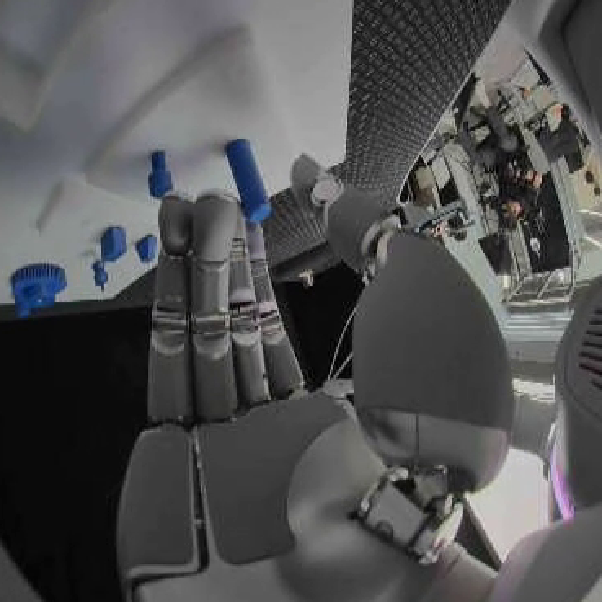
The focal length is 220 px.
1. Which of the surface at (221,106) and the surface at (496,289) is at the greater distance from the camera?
the surface at (496,289)
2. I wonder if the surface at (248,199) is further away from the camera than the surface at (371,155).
nope
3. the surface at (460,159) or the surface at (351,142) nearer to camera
the surface at (351,142)
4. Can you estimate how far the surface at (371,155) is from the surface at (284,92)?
16.0cm
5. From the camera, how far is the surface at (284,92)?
10.1cm
